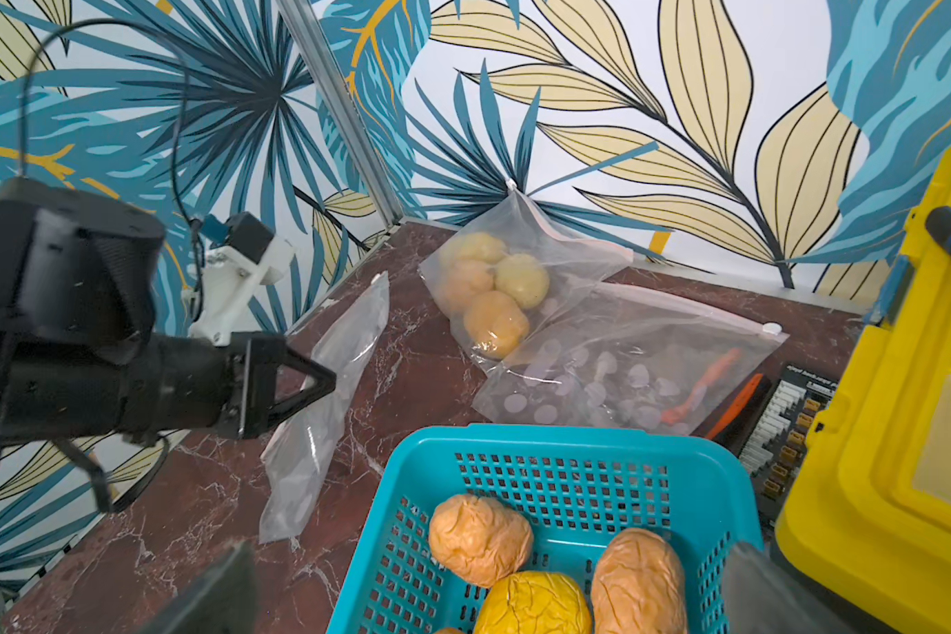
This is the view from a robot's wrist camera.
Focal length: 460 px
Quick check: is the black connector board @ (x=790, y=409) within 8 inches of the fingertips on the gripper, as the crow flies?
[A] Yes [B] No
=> [B] No
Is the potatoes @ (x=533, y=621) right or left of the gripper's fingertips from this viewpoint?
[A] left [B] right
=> [B] right
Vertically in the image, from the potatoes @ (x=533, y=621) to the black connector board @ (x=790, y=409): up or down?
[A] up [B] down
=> [A] up
